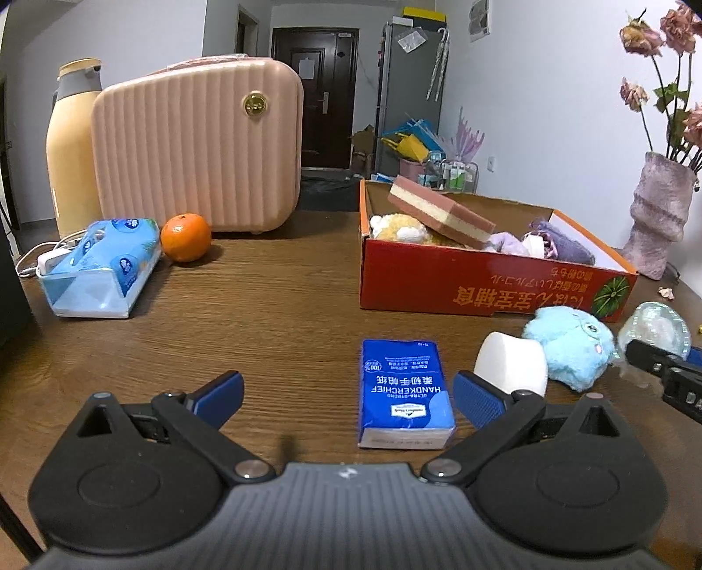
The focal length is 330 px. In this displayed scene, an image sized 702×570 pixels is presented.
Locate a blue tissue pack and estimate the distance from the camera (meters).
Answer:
(101, 268), 0.233 meters

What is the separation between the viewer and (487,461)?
6.2 cm

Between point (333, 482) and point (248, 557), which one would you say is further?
point (333, 482)

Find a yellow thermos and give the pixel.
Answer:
[70, 145]

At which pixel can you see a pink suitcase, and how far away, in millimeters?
[198, 145], 349 millimeters

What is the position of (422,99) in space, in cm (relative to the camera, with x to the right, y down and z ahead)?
(65.1, -172.9, 251.2)

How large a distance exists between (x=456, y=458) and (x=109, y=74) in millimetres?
3311

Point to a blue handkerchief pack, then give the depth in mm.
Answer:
(404, 393), 188 mm

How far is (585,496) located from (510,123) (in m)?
1.830

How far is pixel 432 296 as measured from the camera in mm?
293

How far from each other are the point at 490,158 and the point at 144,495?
2.017 m

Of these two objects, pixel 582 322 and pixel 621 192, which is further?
pixel 621 192

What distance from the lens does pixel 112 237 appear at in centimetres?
27.4

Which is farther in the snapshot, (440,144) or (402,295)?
(440,144)

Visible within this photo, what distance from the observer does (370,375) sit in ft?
0.654

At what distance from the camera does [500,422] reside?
3.05 inches

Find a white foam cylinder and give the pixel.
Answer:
[511,362]

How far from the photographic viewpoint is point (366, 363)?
0.682 ft

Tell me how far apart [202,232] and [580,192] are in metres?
1.196

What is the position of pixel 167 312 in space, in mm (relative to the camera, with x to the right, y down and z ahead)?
(-173, 18, 278)

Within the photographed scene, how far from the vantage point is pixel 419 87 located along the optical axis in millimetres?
2451

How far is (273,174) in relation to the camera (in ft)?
1.242

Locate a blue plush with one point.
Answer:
(571, 347)
